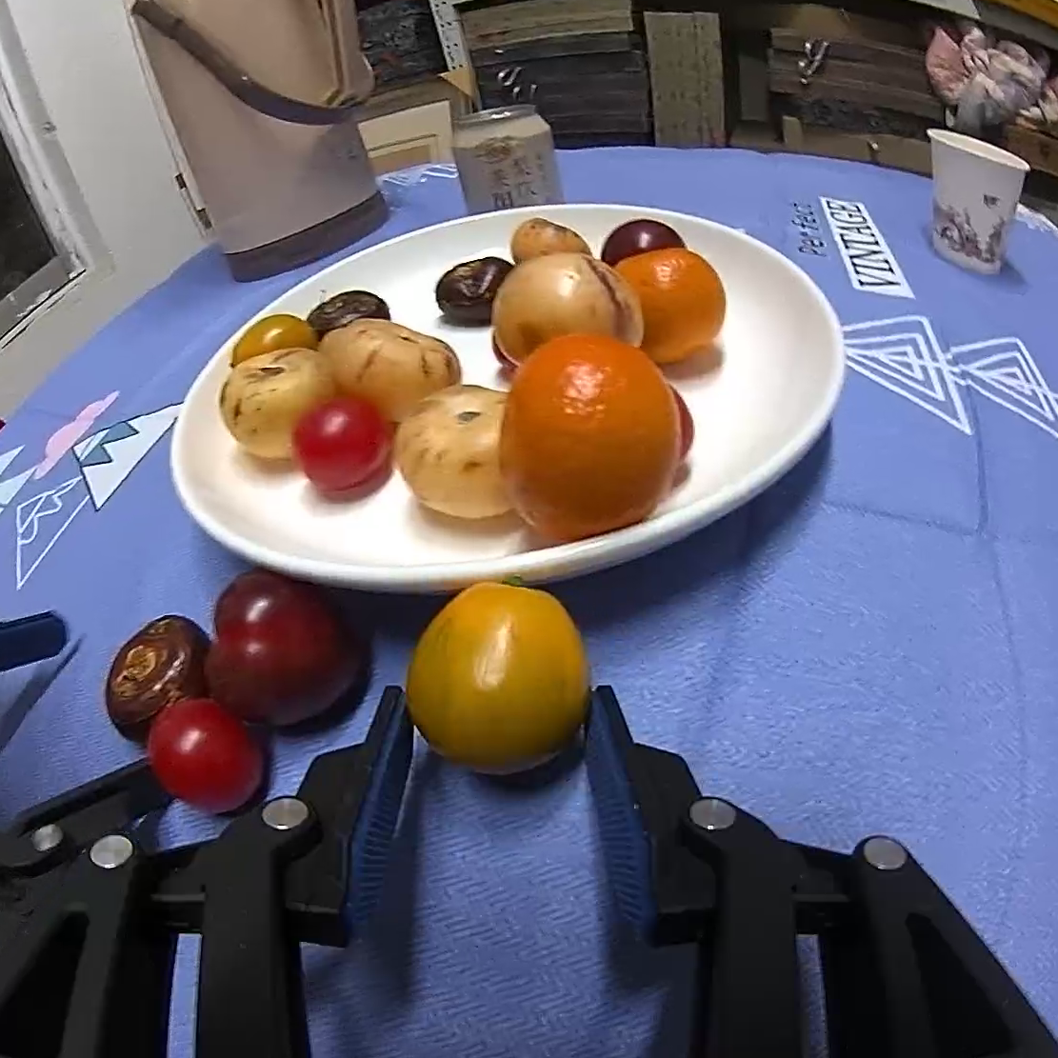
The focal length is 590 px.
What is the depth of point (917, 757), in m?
0.108
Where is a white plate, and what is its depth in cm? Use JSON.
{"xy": [791, 333], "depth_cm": 18.5}
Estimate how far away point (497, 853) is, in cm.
12.0
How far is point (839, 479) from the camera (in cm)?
16.6
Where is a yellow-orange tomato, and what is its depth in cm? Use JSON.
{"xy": [501, 690], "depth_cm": 10.3}
